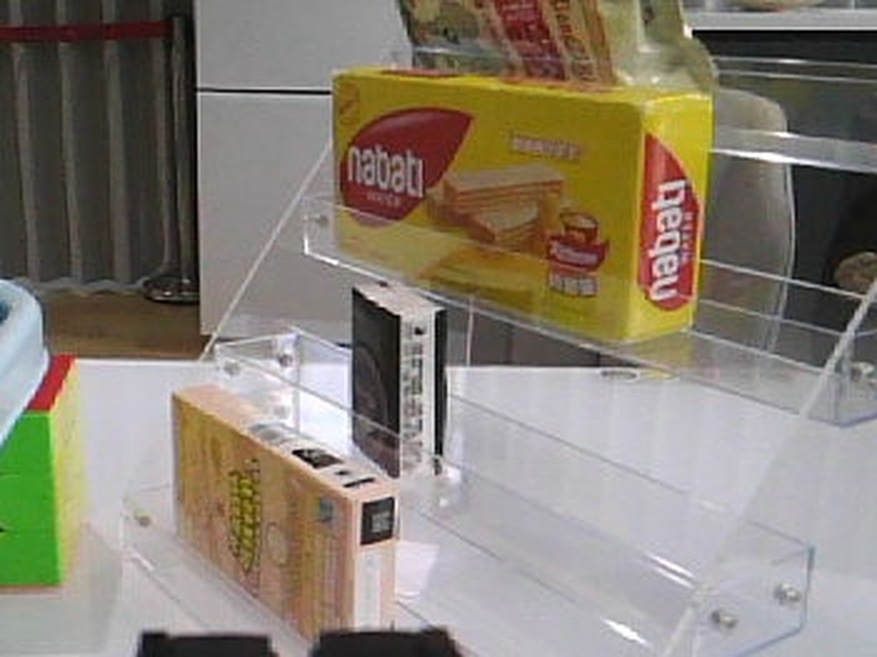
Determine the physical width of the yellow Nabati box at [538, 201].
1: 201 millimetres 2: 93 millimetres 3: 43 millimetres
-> 2
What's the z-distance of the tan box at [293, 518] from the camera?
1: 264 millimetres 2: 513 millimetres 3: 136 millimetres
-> 2
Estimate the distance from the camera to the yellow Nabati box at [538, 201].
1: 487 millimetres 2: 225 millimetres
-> 1
